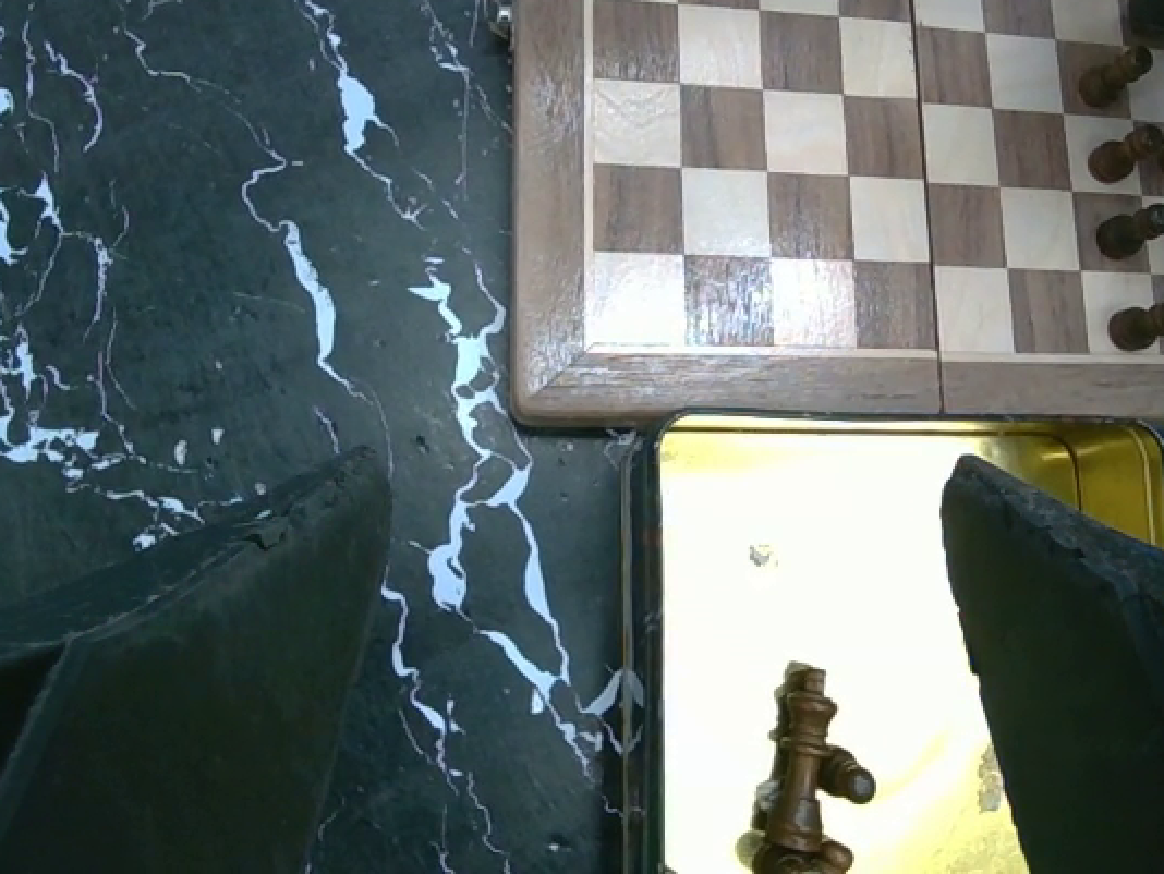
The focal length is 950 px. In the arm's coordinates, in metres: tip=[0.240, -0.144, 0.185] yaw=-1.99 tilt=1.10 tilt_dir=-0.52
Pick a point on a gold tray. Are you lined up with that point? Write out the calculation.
Gold tray: at (794, 530)
Going straight down, the gripper lands at: (563, 518)
Offset right in the image ≈ 0.079 m
Offset up in the image ≈ -0.002 m
Image right, in the arm's axes = (cos(yaw), sin(yaw)) = (cos(-1.99), sin(-1.99)) = (-0.407, -0.913)
Image up, in the arm's axes = (-sin(yaw), cos(yaw)) = (0.913, -0.407)
Move = offset right × image right + offset up × image up = 0.079 × (-0.407, -0.913) + (-0.002) × (0.913, -0.407) = (-0.034, -0.071) m
Target = tip + move = (0.240, -0.144) + (-0.034, -0.071) = (0.206, -0.215) m
Distance to move = √((-0.034)² + (-0.071)²) = 0.079 m
Lined up (within 0.02 m)? 0.079 ≥ 0.02, so no
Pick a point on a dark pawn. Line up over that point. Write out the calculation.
Dark pawn: at (1114, 160)
Going straight down, the gripper lands at: (563, 518)
Offset right in the image ≈ 0.193 m
Offset up in the image ≈ 0.131 m
Image right, in the arm's axes = (cos(yaw), sin(yaw)) = (cos(-1.99), sin(-1.99)) = (-0.407, -0.913)
Image up, in the arm's axes = (-sin(yaw), cos(yaw)) = (0.913, -0.407)
Move = offset right × image right + offset up × image up = 0.193 × (-0.407, -0.913) + 0.131 × (0.913, -0.407) = (0.041, -0.230) m
Target = tip + move = (0.240, -0.144) + (0.041, -0.230) = (0.281, -0.374) m
Distance to move = √(0.041² + (-0.230)²) = 0.234 m
Lined up already (within 0.02 m)? 0.234 ≥ 0.02, so no
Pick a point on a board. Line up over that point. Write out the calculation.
Board: at (820, 1)
Going straight down, the gripper lands at: (563, 518)
Offset right in the image ≈ 0.084 m
Offset up in the image ≈ 0.185 m
Image right, in the arm's axes = (cos(yaw), sin(yaw)) = (cos(-1.99), sin(-1.99)) = (-0.407, -0.913)
Image up, in the arm's axes = (-sin(yaw), cos(yaw)) = (0.913, -0.407)
Move = offset right × image right + offset up × image up = 0.084 × (-0.407, -0.913) + 0.185 × (0.913, -0.407) = (0.135, -0.152) m
Target = tip + move = (0.240, -0.144) + (0.135, -0.152) = (0.375, -0.296) m
Distance to move = √(0.135² + (-0.152)²) = 0.203 m
Lined up already (within 0.02 m)? 0.203 ≥ 0.02, so no
